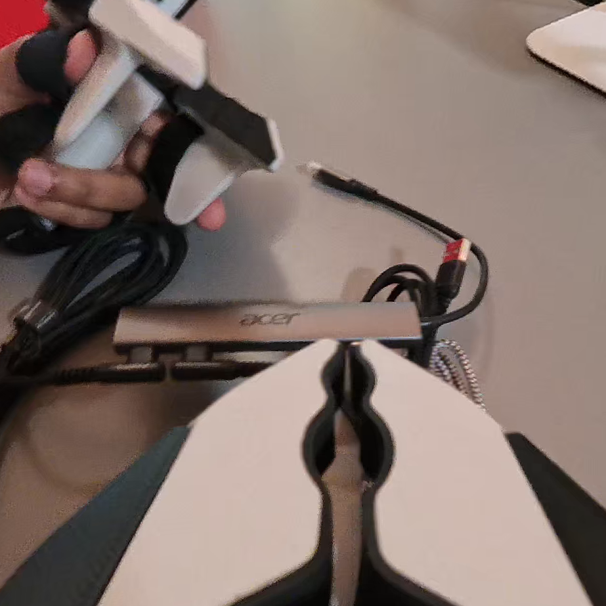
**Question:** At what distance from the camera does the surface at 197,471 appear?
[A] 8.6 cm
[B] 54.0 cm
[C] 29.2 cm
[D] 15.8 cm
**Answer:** A

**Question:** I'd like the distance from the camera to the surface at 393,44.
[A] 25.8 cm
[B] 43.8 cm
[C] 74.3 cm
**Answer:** B

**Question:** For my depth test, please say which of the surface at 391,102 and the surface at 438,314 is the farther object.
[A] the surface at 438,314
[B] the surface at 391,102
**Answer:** B

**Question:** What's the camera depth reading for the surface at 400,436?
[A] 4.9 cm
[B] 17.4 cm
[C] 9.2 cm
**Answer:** C

